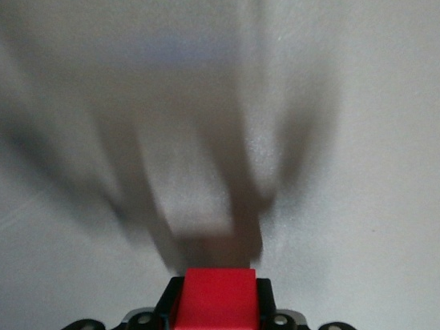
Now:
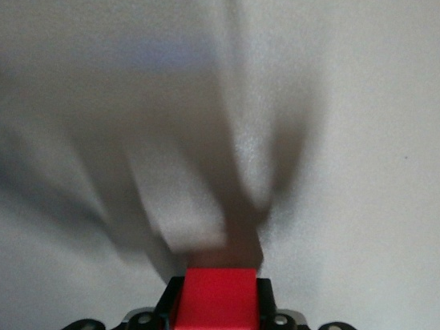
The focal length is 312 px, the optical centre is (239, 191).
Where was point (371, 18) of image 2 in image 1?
[338, 135]
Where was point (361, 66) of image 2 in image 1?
[331, 167]
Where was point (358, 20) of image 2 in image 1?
[328, 137]
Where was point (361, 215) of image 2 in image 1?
[336, 272]
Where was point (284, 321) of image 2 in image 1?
on the gripper
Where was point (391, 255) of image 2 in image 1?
[363, 303]
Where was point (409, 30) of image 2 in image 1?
[369, 144]
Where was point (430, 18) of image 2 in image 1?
[386, 136]
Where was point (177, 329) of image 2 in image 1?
on the gripper
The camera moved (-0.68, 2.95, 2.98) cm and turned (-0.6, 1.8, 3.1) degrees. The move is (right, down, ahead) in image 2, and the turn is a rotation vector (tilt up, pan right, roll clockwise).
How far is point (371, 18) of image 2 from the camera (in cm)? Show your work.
Same point in image 1: (338, 135)
Lens distortion: small
Corrected for the turn = (338, 135) rotated by (0.6, -1.8, -3.1) degrees = (324, 127)
Shift in y = 127 - 18 = 109 px
Pixels from centre = 127 - 191 = -64 px
Depth = (focal length * move down - pixels from centre * move ahead) / shift = (312 * 2.95 - (-64) * 2.98) / 109 = (920.4 - (-190.72)) / 109 = 1111.12 / 109 = 10.2 cm
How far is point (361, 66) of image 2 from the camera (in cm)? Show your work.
Same point in image 1: (331, 167)
Lens distortion: small
Corrected for the turn = (331, 167) rotated by (0.6, -1.8, -3.1) degrees = (319, 159)
Shift in y = 159 - 66 = 93 px
Pixels from centre = 159 - 191 = -32 px
Depth = (focal length * move down - pixels from centre * move ahead) / shift = (312 * 2.95 - (-32) * 2.98) / 93 = (920.4 - (-95.36)) / 93 = 1015.76 / 93 = 10.9 cm
